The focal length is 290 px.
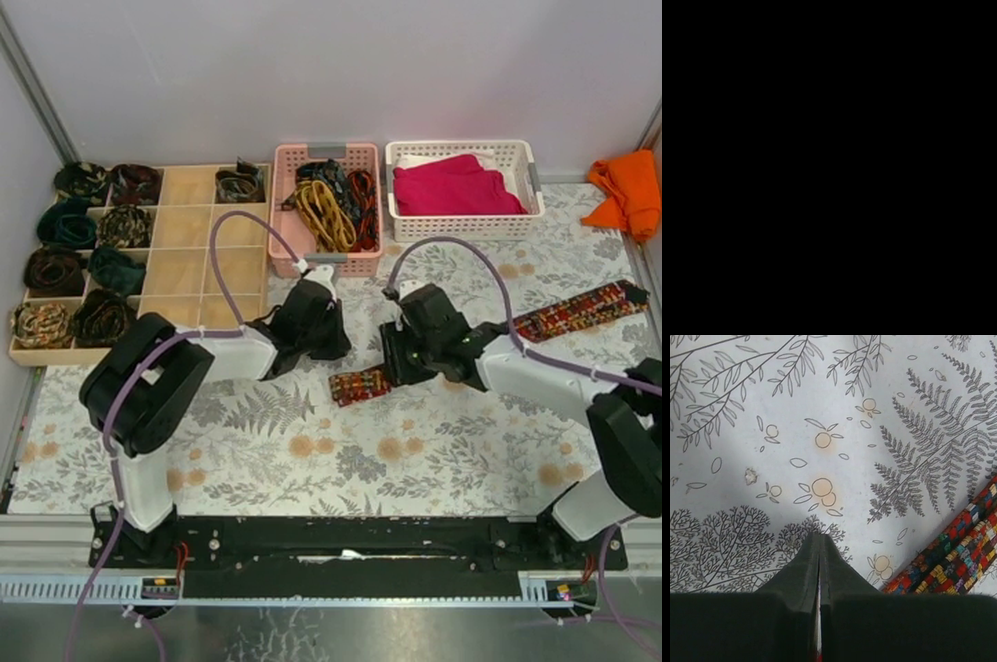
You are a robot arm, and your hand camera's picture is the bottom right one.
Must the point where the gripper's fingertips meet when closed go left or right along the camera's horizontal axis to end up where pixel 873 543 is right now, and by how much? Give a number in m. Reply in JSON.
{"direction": "right", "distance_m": 0.030}

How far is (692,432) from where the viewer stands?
0.406 ft

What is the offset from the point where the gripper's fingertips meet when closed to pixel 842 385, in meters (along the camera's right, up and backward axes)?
(0.011, 0.079, -0.003)

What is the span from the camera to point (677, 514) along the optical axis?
0.12 metres

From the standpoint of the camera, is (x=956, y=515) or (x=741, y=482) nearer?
(x=741, y=482)

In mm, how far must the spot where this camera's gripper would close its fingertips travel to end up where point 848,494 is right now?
28

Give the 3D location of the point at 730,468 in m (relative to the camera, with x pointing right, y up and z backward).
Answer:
(-0.047, 0.013, -0.132)

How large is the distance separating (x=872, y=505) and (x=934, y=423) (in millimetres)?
65

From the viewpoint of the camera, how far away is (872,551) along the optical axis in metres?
0.17

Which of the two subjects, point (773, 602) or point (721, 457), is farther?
point (721, 457)

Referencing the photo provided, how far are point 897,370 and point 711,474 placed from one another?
11.4 centimetres

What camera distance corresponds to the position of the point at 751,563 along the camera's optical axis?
0.459 ft

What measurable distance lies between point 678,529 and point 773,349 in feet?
0.30

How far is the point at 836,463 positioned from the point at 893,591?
84 mm

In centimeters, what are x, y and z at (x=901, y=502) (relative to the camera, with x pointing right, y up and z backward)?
(4.0, -0.2, -17.5)

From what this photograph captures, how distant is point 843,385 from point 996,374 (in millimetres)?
118

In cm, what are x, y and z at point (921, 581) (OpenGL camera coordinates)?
(5.3, -5.0, -17.9)

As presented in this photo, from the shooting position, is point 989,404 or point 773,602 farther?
point 989,404

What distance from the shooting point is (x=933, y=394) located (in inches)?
7.00

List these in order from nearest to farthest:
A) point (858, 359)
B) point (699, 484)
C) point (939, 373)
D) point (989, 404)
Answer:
point (699, 484)
point (858, 359)
point (939, 373)
point (989, 404)

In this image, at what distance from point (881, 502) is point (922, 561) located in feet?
0.15

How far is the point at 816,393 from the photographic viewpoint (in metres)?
0.15

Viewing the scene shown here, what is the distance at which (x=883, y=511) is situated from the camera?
170mm

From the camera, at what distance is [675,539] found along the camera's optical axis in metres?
0.12

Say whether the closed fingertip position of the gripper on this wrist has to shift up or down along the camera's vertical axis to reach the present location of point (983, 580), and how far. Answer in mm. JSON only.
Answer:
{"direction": "down", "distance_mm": 39}

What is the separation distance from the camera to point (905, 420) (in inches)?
6.72

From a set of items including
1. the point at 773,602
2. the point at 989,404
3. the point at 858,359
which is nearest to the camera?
the point at 773,602
